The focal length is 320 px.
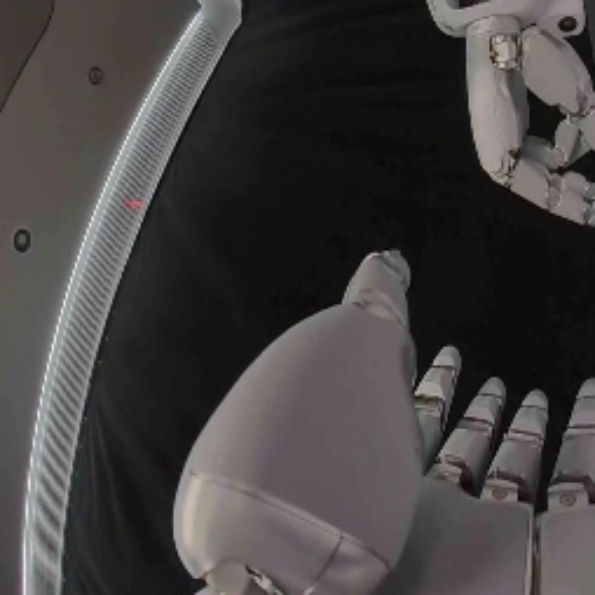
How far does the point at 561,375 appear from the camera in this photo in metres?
0.420

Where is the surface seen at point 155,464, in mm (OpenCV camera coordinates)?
(-451, 408, 918)

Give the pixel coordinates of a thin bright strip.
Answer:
(113, 211)

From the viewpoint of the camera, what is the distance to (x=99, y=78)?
3.552 feet

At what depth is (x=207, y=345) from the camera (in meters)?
0.922

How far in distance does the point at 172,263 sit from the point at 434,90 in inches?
38.10

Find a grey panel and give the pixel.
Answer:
(19, 188)

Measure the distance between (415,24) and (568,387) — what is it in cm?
99.1

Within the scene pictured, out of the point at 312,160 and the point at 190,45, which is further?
the point at 190,45

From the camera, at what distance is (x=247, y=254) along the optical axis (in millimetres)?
934

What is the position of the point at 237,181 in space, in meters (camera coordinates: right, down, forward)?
(-0.207, -0.308, 1.062)

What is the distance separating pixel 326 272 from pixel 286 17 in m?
1.133

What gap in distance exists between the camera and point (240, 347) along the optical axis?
0.852 m

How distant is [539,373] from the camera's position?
0.444m

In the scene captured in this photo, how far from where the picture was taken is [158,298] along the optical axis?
1124mm

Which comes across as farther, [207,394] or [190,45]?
[190,45]

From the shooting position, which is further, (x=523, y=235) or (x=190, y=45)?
(x=190, y=45)

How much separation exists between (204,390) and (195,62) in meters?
1.234

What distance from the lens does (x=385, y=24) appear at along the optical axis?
95.2 cm
